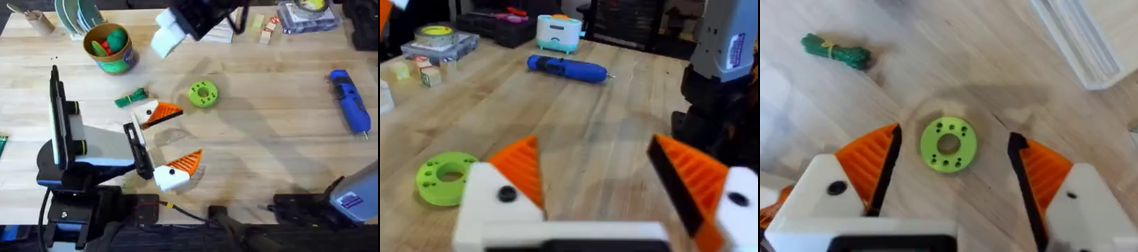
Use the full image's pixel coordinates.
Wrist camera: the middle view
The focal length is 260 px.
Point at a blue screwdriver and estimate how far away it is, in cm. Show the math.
Pixel: (567, 68)
Edge pixels: (527, 59), (607, 76)
Apparent size = √((607 - 527)² + (76 - 59)²) = 82 px
Real size ≈ 20.8 cm
Depth = focal length × real size / apparent size = 260 × 20.8 / 82 = 66.0 cm
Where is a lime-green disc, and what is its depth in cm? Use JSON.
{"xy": [445, 178], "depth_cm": 37.2}
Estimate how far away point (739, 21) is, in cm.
33.0
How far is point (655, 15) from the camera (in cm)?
163.0
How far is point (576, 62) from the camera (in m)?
0.653
